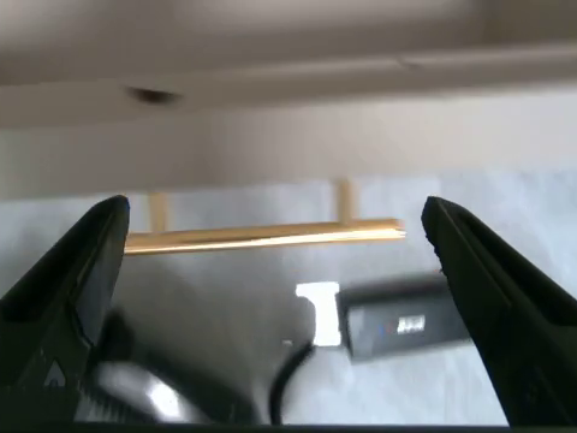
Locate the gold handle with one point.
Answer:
(263, 238)

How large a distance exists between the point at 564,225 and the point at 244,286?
531 mm

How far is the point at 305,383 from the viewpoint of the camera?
689 mm

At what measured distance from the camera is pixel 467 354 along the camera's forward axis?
70.8 centimetres

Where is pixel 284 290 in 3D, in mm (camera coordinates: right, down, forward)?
(-9, 121, 651)

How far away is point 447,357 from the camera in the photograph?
0.701 m

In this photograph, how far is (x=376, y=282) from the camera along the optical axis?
2.180 ft

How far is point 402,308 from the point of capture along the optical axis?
649 mm

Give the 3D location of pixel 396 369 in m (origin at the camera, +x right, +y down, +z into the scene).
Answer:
(0.182, 0.263, 0.697)

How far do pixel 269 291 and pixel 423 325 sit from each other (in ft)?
0.832

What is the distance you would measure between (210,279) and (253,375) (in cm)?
18.9

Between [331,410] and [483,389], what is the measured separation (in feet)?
0.889

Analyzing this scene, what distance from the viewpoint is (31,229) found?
1.918 feet

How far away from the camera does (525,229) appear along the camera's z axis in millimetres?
680

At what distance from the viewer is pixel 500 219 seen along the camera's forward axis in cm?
68.5
